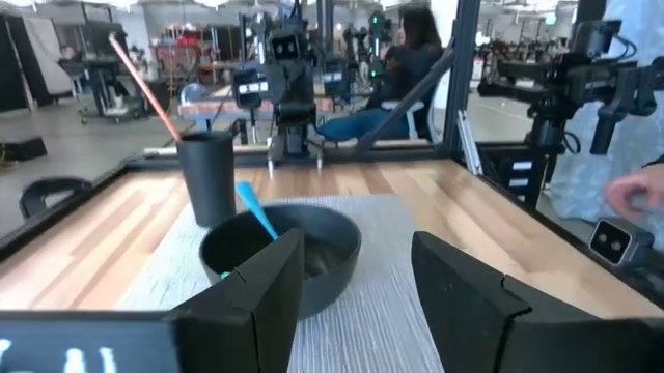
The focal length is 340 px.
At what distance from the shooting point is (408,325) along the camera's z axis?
316 millimetres

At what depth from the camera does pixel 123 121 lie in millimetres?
4734

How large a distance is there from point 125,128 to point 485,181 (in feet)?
16.600

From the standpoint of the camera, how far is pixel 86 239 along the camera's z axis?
47.1 centimetres

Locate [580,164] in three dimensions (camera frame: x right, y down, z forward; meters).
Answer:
(1.542, -0.161, 2.085)

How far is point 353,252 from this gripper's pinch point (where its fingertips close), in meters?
0.223

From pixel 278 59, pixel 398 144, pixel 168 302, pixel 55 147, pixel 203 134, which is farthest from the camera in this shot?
pixel 55 147

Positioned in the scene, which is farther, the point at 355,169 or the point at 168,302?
the point at 355,169

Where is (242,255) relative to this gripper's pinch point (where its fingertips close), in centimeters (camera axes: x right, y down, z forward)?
(-10.9, 5.1, 25.1)

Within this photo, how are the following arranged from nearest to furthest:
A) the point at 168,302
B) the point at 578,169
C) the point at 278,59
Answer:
the point at 168,302
the point at 278,59
the point at 578,169

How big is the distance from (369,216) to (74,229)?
44.6 centimetres

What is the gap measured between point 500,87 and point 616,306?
1.851 feet

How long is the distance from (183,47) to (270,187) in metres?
4.357

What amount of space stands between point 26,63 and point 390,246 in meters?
5.333

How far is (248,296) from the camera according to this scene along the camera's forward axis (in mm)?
64

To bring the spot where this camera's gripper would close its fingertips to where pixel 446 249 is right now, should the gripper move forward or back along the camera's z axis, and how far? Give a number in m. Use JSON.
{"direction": "back", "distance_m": 0.020}

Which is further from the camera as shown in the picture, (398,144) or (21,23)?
(21,23)

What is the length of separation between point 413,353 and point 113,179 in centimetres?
66.5

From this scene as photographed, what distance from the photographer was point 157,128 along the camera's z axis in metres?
4.451

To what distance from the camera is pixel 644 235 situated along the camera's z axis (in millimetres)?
359

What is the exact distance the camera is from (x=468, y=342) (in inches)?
2.87

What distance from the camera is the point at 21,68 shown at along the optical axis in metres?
3.922

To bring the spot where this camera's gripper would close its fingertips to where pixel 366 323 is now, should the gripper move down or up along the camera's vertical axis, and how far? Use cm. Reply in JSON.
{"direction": "down", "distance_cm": 10.9}

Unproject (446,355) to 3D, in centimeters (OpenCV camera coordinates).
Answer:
(2.8, 4.2, 8.3)

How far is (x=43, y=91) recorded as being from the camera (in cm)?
408.8

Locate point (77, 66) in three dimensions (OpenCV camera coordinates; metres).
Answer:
(-3.307, -1.585, 4.271)

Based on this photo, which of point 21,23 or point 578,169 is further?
point 21,23
